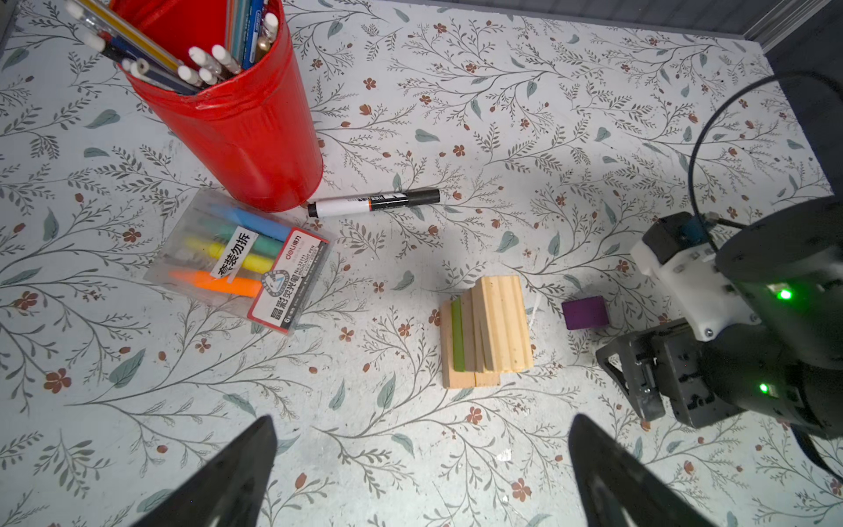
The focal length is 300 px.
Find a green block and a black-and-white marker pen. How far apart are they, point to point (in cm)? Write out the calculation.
Green block: pixel (458, 335), depth ~ 26.4 cm
Black-and-white marker pen: pixel (338, 205), depth ~ 31.7 cm
Difference across the image ~ 16.9 cm
Depth difference = 31.7 - 26.4 = 5.3 cm
Total distance = sqrt(difference across the image**2 + depth difference**2) = sqrt(16.9**2 + 5.3**2) = 17.7 cm
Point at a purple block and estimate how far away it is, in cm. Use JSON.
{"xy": [584, 312], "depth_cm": 32.6}
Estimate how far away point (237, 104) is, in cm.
19.4
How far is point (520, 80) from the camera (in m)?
0.43
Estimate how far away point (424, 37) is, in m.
0.42
